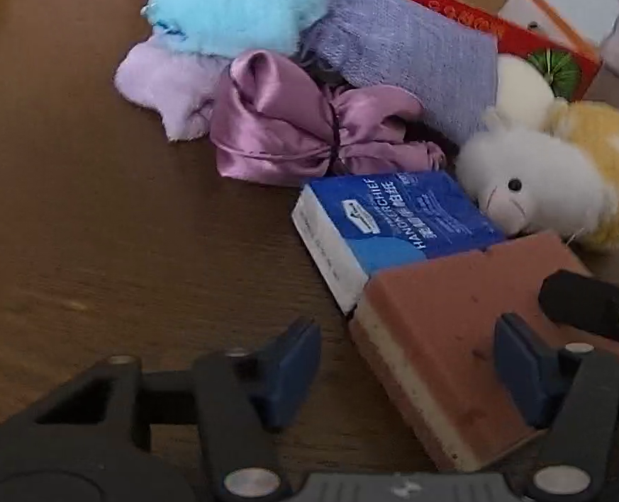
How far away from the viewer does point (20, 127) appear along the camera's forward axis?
0.217 metres

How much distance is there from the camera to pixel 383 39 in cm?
26.5

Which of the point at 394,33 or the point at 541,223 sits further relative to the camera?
the point at 394,33

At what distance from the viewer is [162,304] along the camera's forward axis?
178 millimetres

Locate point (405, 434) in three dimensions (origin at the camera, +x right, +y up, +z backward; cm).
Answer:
(3.0, -6.1, -16.6)

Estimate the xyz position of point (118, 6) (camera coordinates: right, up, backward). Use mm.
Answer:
(-141, 164, -327)

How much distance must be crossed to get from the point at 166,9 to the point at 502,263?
18.4 centimetres

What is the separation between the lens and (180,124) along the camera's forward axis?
234mm

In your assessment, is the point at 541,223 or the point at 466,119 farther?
the point at 466,119

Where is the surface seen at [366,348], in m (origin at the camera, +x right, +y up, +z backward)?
(0.019, -0.034, -0.179)

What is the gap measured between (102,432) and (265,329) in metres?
0.112

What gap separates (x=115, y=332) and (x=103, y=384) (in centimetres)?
7.9

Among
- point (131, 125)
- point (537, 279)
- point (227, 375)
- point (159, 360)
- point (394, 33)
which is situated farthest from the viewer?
point (394, 33)

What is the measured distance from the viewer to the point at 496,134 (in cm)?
24.9

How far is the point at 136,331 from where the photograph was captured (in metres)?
0.168

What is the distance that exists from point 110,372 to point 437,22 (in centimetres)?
27.4

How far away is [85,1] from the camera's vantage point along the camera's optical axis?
32.0cm

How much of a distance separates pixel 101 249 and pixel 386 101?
0.452 feet

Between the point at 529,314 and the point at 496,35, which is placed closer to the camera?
the point at 529,314

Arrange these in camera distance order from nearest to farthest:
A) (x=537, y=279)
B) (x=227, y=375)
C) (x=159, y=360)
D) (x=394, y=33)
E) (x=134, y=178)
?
(x=227, y=375), (x=159, y=360), (x=537, y=279), (x=134, y=178), (x=394, y=33)

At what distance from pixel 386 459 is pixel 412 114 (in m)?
0.161

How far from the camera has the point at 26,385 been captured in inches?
5.59

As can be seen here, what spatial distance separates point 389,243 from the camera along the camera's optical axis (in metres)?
0.191
